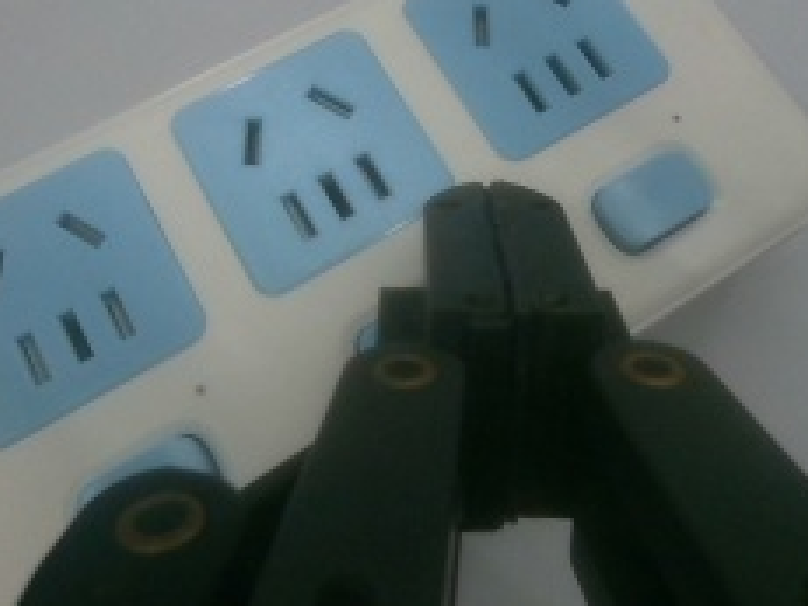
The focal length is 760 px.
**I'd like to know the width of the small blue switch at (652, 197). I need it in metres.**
approx. 0.011 metres

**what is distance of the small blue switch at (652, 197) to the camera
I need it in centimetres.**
approx. 11.6 centimetres

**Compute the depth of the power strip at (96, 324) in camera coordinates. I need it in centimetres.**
approx. 10.7 centimetres

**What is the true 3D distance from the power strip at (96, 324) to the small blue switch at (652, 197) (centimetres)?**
approx. 8.4 centimetres

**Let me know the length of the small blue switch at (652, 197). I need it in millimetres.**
approx. 19 millimetres

